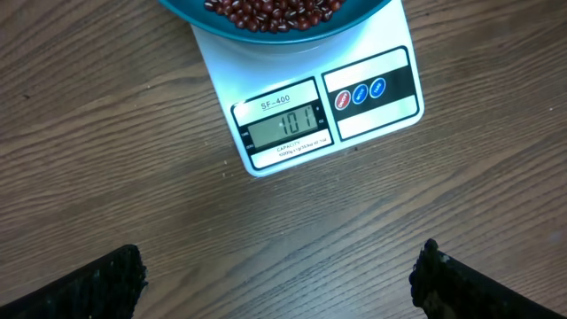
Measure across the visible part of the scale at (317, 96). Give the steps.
Actual span ≈ 15.3 cm
Opposite edges: (221, 103), (414, 55)
Span in pixels = √((414 − 221)² + (103 − 55)²) = 199 px
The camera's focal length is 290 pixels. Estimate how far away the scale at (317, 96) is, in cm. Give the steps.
Distance = focal length × actual span ÷ span in pixels = 290 × 15.3 ÷ 199 = 22.3 cm
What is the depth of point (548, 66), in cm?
24.5
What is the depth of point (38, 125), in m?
0.236
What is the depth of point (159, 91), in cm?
23.6
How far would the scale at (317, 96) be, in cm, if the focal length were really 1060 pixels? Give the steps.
Distance = focal length × actual span ÷ span in pixels = 1060 × 15.3 ÷ 199 = 81.5 cm
